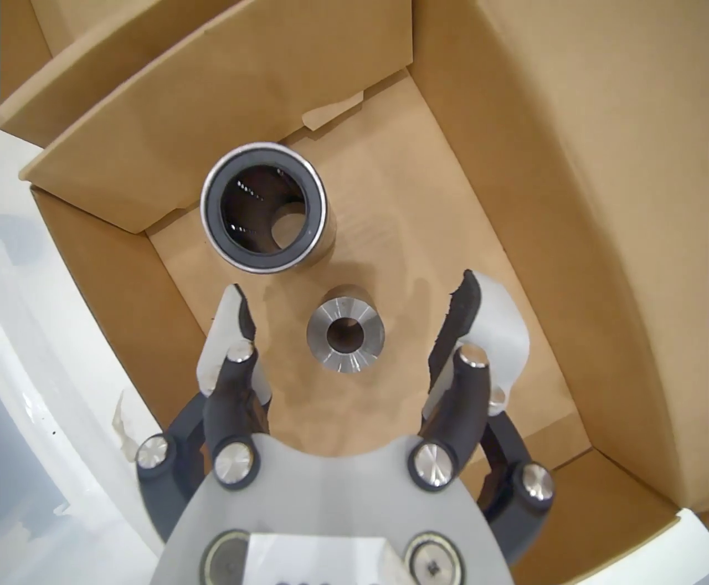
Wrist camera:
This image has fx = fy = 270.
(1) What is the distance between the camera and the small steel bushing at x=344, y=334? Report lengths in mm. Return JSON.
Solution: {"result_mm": 132}
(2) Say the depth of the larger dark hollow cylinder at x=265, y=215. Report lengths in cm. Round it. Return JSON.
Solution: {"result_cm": 15}
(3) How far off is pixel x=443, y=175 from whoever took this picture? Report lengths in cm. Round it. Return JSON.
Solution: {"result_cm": 16}
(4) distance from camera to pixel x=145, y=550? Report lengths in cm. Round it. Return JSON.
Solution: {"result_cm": 21}
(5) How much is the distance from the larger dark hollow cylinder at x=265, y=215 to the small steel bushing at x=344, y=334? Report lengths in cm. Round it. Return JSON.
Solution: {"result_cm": 8}
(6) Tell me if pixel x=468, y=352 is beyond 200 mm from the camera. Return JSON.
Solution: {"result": false}
